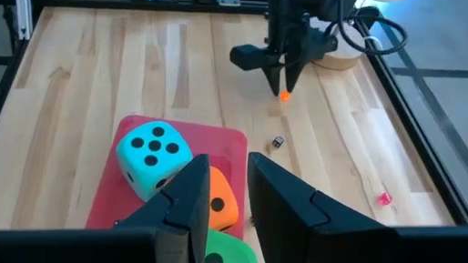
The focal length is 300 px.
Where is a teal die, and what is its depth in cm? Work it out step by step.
Pixel: (154, 152)
Edges: (125, 178), (175, 130)
Size in pixels = sqrt((175 - 125)**2 + (178 - 130)**2) = 69 px
Physical size ~ 9.3 cm
Depth = focal length * physical size / size in pixels = 300 * 9.3 / 69 = 40.4 cm
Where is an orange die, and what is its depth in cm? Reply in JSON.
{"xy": [222, 198], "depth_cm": 36.1}
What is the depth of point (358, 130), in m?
0.543
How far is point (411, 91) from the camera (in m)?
1.841
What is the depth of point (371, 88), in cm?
61.0
